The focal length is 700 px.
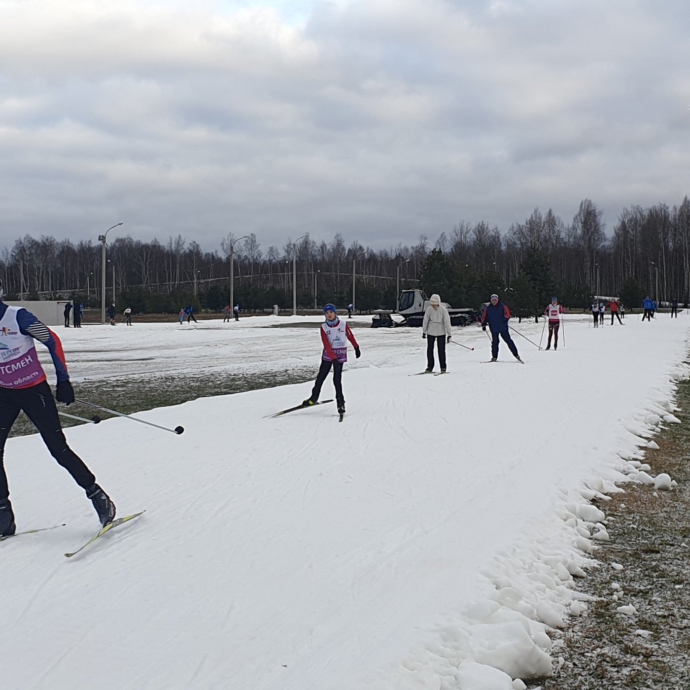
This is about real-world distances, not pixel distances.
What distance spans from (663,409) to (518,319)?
48729 mm

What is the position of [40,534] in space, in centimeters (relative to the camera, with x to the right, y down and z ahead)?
(-242, 151, 557)

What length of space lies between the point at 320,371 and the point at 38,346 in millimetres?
22213

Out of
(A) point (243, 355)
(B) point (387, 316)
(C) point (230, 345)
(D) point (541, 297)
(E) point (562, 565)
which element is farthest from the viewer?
(D) point (541, 297)

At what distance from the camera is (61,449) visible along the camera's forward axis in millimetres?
5438

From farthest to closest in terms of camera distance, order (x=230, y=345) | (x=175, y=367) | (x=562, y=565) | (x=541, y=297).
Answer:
(x=541, y=297)
(x=230, y=345)
(x=175, y=367)
(x=562, y=565)

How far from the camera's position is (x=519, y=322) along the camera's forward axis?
55000mm

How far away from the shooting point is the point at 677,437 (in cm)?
962

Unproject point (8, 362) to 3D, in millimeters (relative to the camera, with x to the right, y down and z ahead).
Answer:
(-2579, 134, 5375)

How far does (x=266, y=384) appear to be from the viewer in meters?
16.8

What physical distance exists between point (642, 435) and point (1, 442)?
780 cm

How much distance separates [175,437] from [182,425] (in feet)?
3.21

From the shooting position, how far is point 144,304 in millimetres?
76188

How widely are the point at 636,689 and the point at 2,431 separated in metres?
4.67

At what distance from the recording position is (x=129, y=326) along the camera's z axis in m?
46.9

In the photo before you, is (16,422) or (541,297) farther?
(541,297)

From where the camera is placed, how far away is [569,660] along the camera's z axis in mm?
3777

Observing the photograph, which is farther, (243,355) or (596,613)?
(243,355)

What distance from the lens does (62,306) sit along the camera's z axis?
5269 centimetres

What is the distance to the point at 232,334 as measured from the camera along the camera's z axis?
133 feet

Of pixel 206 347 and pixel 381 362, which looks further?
pixel 206 347

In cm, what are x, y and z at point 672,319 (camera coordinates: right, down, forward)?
(2811, -222, 6006)

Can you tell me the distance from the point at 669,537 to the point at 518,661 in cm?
266
